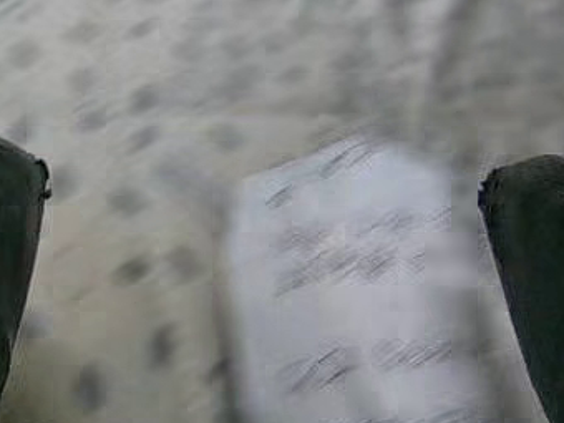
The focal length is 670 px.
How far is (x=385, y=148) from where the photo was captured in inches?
5.85

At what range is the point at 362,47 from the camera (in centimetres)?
22.9

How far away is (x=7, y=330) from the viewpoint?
0.085m

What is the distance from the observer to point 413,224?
0.443 ft

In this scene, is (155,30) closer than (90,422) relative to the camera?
No

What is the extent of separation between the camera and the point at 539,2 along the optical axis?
0.306 metres

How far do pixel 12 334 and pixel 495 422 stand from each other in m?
0.075

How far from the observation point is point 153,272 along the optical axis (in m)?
0.147

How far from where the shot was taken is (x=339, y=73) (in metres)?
0.215

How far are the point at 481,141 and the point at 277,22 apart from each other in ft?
0.253

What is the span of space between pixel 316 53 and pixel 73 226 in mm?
106

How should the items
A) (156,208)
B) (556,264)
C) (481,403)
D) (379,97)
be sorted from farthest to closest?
(379,97), (156,208), (481,403), (556,264)

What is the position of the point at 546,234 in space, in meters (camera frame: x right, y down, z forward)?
(0.033, 0.003, 0.088)

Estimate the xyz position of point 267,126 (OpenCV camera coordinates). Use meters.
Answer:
(-0.004, -0.024, 0.187)

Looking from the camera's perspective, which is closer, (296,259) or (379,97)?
(296,259)

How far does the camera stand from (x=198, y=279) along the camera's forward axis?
15.0cm

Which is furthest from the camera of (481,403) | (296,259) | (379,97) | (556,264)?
(379,97)

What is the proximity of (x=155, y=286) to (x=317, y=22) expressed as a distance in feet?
0.397

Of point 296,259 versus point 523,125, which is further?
point 523,125

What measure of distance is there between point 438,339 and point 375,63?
0.421ft

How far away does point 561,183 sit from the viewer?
9.1 centimetres

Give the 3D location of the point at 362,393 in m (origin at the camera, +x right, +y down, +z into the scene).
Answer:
(0.013, 0.030, 0.115)

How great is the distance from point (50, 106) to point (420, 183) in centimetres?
9.0
